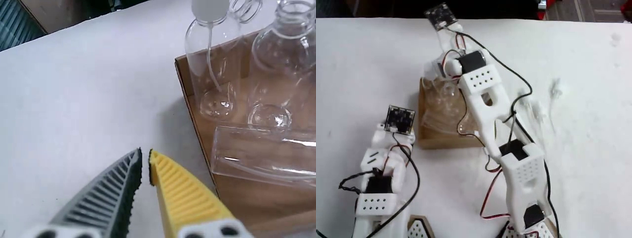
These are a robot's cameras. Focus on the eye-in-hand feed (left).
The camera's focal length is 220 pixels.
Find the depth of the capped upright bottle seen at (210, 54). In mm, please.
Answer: 160 millimeters
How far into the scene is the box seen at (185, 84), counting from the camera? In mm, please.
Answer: 235 millimeters
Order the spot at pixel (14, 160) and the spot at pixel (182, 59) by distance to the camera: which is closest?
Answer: the spot at pixel (182, 59)
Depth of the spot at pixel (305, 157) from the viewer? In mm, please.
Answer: 186 millimeters
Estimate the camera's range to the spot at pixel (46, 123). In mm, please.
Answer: 312 millimeters
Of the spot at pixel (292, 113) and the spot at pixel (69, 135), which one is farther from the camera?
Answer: the spot at pixel (69, 135)
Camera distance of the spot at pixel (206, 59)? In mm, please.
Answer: 164 millimeters
